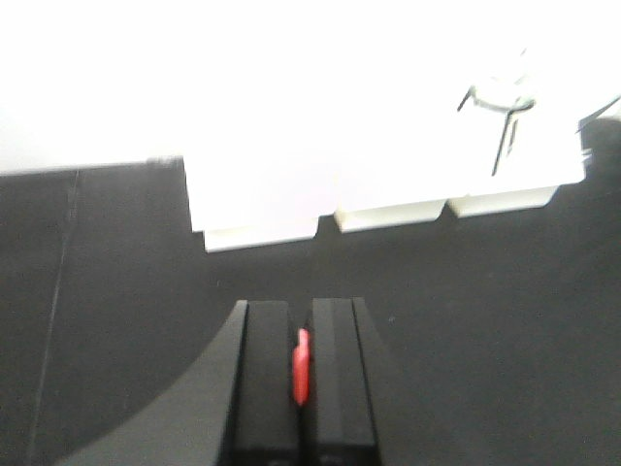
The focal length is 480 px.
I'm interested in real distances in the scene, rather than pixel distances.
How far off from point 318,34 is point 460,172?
0.27 m

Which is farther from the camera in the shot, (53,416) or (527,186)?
(527,186)

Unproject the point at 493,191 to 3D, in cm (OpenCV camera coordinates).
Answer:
(23.2, -2.6, 57.8)

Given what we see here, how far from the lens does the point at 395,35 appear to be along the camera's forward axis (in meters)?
0.68

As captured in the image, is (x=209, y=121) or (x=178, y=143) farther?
(x=178, y=143)

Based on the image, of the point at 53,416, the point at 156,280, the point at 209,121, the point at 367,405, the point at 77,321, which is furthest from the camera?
the point at 209,121

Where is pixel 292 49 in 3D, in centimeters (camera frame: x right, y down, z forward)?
(-1.0, -22.5, 65.7)

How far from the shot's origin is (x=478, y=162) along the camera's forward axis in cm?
63.0

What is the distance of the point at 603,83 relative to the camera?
0.83 metres

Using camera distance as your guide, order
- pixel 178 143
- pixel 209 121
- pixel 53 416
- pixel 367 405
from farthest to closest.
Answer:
1. pixel 178 143
2. pixel 209 121
3. pixel 53 416
4. pixel 367 405

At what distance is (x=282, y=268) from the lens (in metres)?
0.54

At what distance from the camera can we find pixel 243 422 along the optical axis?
0.08 metres

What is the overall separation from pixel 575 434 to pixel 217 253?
38.2 centimetres

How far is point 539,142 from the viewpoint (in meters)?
0.64

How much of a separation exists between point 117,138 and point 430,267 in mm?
447

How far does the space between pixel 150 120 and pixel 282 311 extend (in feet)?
1.99

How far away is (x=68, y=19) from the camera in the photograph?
563 mm

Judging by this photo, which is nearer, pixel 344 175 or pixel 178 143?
pixel 344 175

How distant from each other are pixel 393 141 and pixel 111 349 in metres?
0.39

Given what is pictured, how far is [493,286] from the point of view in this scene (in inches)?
20.82

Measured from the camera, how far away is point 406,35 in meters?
0.69

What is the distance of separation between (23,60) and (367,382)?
63.4 cm

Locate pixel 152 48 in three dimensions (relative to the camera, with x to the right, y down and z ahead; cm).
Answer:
(-18.5, -20.8, 60.6)
